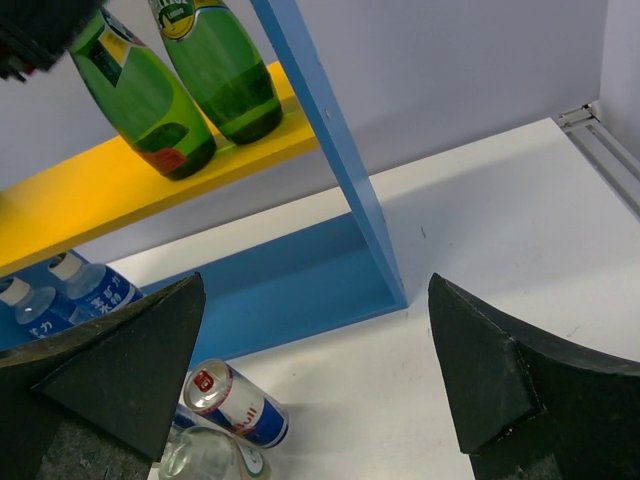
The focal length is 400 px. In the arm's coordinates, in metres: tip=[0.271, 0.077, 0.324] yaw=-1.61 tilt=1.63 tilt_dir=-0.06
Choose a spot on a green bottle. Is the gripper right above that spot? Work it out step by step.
Green bottle: pixel (134, 89)
Spot straight below the gripper: (458, 477)
Offset right in the picture ≈ -0.141 m
Offset up in the picture ≈ 0.198 m
Picture right, in the arm's axes = (cos(yaw), sin(yaw)) = (cos(-1.61), sin(-1.61)) = (-0.039, -0.999)
Picture up, in the arm's axes = (-sin(yaw), cos(yaw)) = (0.999, -0.039)
Move = offset right × picture right + offset up × picture up = -0.141 × (-0.039, -0.999) + 0.198 × (0.999, -0.039) = (0.203, 0.133) m
Target = tip + move = (0.271, 0.077) + (0.203, 0.133) = (0.474, 0.210) m
Length of the move = √(0.203² + 0.133²) = 0.243 m
Lined up (within 0.02 m)? 0.243 ≥ 0.02, so no
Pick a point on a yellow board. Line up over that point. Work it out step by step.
Yellow board: pixel (101, 190)
Spot straight below the gripper: (458, 477)
Offset right in the picture ≈ -0.280 m
Offset up in the picture ≈ 0.234 m
Picture right, in the arm's axes = (cos(yaw), sin(yaw)) = (cos(-1.61), sin(-1.61)) = (-0.039, -0.999)
Picture up, in the arm's axes = (-sin(yaw), cos(yaw)) = (0.999, -0.039)
Move = offset right × picture right + offset up × picture up = -0.280 × (-0.039, -0.999) + 0.234 × (0.999, -0.039) = (0.245, 0.271) m
Target = tip + move = (0.271, 0.077) + (0.245, 0.271) = (0.516, 0.348) m
Length of the move = √(0.245² + 0.271²) = 0.365 m
Lined up already (within 0.02 m)? 0.365 ≥ 0.02, so no
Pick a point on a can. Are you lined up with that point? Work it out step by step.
Can: pixel (218, 394)
Spot straight below the gripper: (458, 477)
Offset right in the picture ≈ -0.186 m
Offset up in the picture ≈ 0.055 m
Picture right, in the arm's axes = (cos(yaw), sin(yaw)) = (cos(-1.61), sin(-1.61)) = (-0.039, -0.999)
Picture up, in the arm's axes = (-sin(yaw), cos(yaw)) = (0.999, -0.039)
Move = offset right × picture right + offset up × picture up = -0.186 × (-0.039, -0.999) + 0.055 × (0.999, -0.039) = (0.062, 0.184) m
Target = tip + move = (0.271, 0.077) + (0.062, 0.184) = (0.333, 0.261) m
Length of the move = √(0.062² + 0.184²) = 0.194 m
Lined up (within 0.02 m)? 0.194 ≥ 0.02, so no
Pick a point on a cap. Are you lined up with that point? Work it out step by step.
Cap: pixel (65, 265)
Spot straight below the gripper: (458, 477)
Offset right in the picture ≈ -0.384 m
Offset up in the picture ≈ 0.207 m
Picture right, in the arm's axes = (cos(yaw), sin(yaw)) = (cos(-1.61), sin(-1.61)) = (-0.039, -0.999)
Picture up, in the arm's axes = (-sin(yaw), cos(yaw)) = (0.999, -0.039)
Move = offset right × picture right + offset up × picture up = -0.384 × (-0.039, -0.999) + 0.207 × (0.999, -0.039) = (0.222, 0.376) m
Target = tip + move = (0.271, 0.077) + (0.222, 0.376) = (0.493, 0.453) m
Length of the move = √(0.222² + 0.376²) = 0.437 m
Lined up (within 0.02 m)? 0.437 ≥ 0.02, so no
